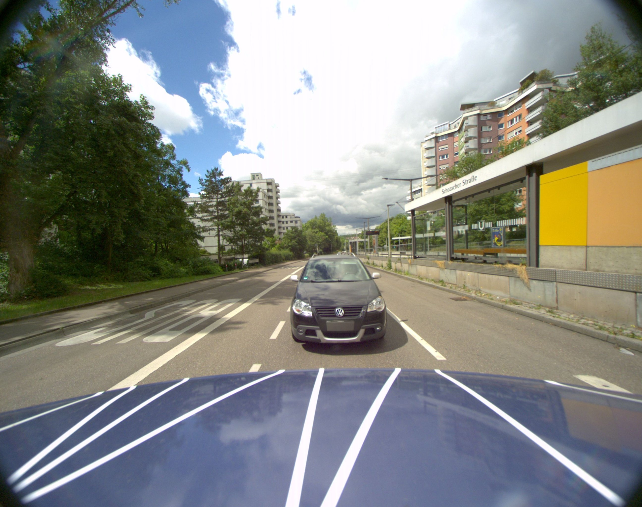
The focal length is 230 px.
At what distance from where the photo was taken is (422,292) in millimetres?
8737

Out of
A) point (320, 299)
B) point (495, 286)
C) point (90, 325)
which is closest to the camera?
point (320, 299)

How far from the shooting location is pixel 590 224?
4092 mm

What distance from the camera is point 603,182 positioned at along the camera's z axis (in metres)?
3.87

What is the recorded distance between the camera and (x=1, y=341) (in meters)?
4.50

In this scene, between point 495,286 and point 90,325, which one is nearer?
point 90,325

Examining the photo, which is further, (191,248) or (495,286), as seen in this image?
(191,248)

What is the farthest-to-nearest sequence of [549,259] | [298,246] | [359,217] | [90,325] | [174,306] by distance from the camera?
[359,217], [298,246], [174,306], [90,325], [549,259]

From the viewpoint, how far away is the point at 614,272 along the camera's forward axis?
378cm

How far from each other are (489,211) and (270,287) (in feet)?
114

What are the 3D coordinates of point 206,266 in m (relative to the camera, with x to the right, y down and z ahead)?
(-10.02, 0.89, 19.46)

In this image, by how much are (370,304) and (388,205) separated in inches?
583

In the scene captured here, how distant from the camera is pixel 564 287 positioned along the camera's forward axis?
451 cm

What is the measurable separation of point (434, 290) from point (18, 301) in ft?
48.5

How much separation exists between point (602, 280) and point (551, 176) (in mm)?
3231

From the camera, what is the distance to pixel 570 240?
4.46 m

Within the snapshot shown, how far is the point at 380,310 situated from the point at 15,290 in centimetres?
1235

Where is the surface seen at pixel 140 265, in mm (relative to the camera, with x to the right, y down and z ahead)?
(-13990, 726, 17384)

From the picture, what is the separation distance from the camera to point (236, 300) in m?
8.62

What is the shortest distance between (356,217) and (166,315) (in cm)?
5176

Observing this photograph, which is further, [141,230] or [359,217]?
[359,217]

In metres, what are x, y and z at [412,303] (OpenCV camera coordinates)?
(2.78, 1.47, 7.00)

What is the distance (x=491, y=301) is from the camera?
6450 millimetres
